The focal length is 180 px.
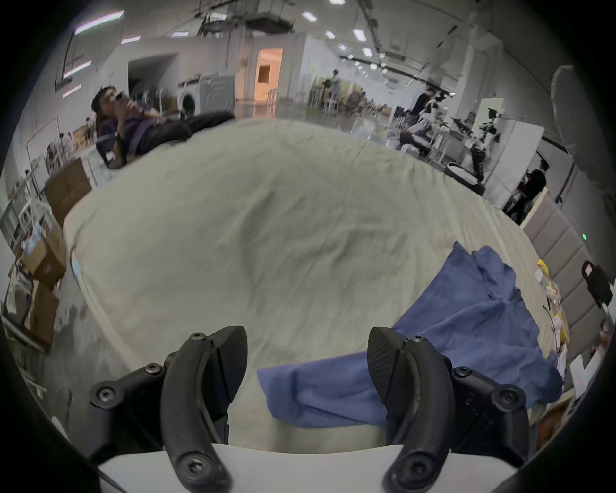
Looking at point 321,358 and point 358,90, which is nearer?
point 321,358

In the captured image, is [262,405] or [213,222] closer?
[262,405]

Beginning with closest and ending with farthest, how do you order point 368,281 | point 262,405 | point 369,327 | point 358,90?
point 262,405
point 369,327
point 368,281
point 358,90

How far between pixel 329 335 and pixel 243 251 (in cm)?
15.1

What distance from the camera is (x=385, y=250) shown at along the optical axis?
0.918ft

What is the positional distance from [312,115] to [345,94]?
1.725 meters

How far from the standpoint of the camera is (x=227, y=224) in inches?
10.40

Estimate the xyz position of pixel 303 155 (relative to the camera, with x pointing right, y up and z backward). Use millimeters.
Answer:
(-14, 274, -501)

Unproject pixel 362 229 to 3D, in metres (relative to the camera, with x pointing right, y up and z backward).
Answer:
(0.094, 0.031, -0.306)

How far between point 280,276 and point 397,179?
1.590 ft

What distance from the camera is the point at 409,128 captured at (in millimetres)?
2922

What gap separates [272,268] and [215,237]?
9.9cm

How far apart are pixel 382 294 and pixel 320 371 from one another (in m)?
0.126

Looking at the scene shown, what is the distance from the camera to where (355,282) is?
0.231 meters

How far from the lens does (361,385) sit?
5.71 inches

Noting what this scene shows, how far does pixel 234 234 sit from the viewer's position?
0.252 meters

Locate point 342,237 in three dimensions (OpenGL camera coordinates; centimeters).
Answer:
(5.4, 1.5, -28.3)

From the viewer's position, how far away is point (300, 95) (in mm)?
4875

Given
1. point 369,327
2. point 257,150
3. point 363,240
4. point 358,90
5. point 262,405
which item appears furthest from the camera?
point 358,90

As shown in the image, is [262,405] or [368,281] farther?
[368,281]

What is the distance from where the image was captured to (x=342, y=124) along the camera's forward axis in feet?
12.335

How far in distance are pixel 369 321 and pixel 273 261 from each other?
141 mm

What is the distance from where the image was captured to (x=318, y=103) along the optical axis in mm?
4704
